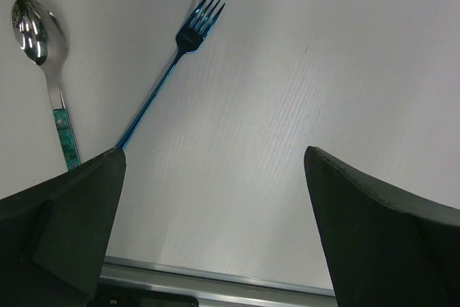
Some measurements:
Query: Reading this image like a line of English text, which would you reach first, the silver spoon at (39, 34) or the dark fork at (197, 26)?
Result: the silver spoon
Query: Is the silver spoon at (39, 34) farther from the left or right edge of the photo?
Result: right
